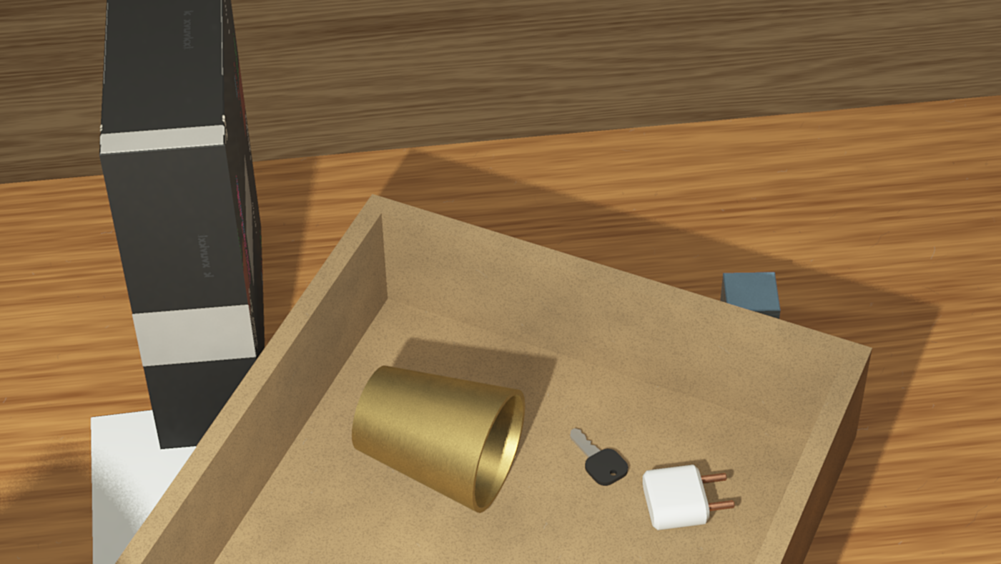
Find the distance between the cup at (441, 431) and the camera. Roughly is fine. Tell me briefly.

Looks like 1079 mm.

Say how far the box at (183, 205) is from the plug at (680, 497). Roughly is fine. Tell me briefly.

Somewhere around 310 mm.

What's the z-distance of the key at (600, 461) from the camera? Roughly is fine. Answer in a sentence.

I'd say 1137 mm.

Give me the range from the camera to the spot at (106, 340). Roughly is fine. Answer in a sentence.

It's about 1211 mm away.

